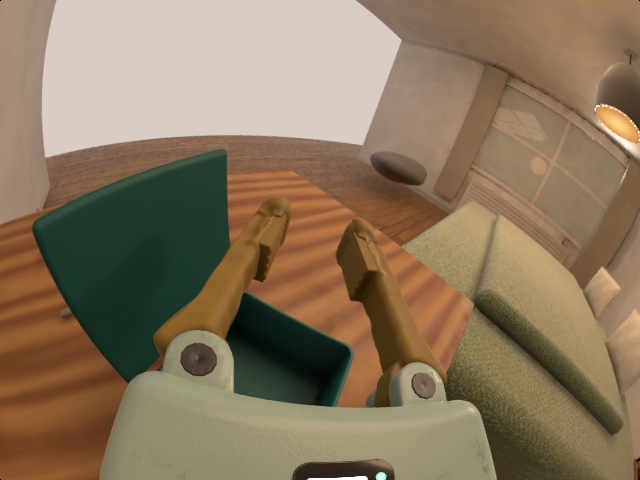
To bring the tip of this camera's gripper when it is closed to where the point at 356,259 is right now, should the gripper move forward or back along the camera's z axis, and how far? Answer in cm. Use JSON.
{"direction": "back", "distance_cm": 2.2}

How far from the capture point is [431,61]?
3.058m

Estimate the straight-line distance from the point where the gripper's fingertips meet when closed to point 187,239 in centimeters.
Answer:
8.1

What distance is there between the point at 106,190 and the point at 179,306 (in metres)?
0.095

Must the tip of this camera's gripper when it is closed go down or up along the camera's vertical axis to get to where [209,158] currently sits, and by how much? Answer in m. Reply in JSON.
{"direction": "up", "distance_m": 0.046}

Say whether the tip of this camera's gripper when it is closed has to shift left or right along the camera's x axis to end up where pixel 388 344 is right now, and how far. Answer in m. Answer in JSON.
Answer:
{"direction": "right", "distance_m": 0.029}

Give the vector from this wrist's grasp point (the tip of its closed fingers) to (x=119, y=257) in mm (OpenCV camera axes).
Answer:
(-96, 13, -46)

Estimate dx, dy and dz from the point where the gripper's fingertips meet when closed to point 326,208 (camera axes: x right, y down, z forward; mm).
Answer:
(18, -68, 418)

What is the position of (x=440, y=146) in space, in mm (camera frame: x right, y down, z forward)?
(2024, -1571, 3484)

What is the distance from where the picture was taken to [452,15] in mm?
1624

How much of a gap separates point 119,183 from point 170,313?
92 millimetres

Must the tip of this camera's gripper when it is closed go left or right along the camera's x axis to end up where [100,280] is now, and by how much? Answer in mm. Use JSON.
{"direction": "left", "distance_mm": 101}

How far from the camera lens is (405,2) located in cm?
179.6

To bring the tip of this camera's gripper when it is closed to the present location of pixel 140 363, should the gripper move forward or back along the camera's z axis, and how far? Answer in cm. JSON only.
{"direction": "back", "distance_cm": 2.6}

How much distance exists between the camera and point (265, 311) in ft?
0.674

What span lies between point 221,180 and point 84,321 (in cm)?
12.2

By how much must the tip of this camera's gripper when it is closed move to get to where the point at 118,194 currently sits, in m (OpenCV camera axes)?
(-0.089, -0.016, -0.055)

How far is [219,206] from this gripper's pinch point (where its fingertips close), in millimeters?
74

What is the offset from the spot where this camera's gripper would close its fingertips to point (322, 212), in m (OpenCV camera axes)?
(0.008, -0.056, 0.396)

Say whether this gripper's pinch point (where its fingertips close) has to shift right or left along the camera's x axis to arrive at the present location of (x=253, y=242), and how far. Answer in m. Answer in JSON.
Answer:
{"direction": "left", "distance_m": 0.024}
